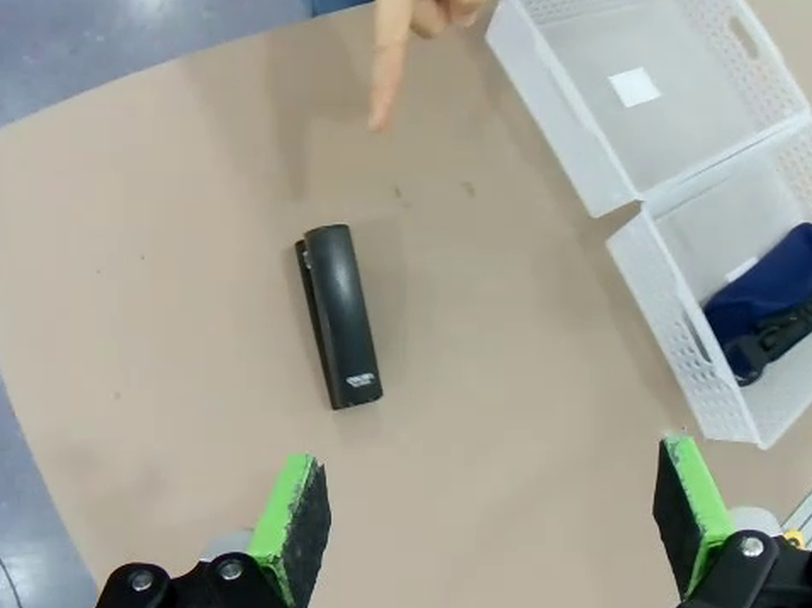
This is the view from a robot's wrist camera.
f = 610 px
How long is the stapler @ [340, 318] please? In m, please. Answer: 0.112
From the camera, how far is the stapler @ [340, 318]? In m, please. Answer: 0.364
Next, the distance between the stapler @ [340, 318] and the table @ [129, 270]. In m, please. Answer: 0.152
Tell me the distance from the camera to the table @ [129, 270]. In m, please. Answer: 0.370
